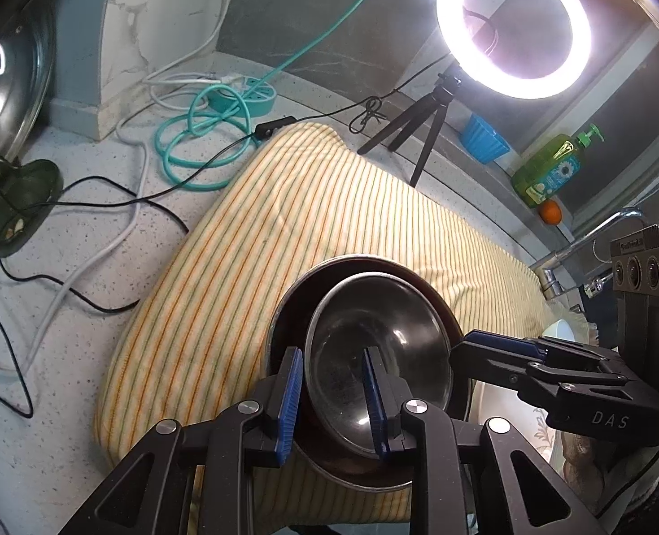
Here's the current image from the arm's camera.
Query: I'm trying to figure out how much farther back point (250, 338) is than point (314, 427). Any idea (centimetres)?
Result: 7.8 cm
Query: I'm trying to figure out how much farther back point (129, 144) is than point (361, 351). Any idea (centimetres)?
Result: 9.2 cm
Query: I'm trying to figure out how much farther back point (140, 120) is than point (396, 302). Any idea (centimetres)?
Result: 10.9 cm
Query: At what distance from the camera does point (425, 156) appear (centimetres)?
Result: 39.9 cm
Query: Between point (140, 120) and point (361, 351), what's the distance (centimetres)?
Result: 40.4 cm
